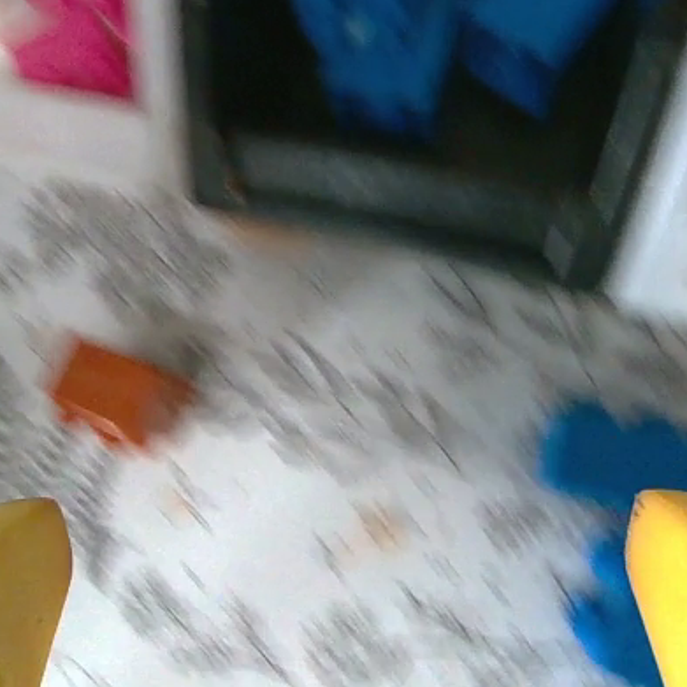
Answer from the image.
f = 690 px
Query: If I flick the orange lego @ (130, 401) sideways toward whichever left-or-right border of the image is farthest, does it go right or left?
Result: Right
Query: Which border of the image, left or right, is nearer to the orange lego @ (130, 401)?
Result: Left
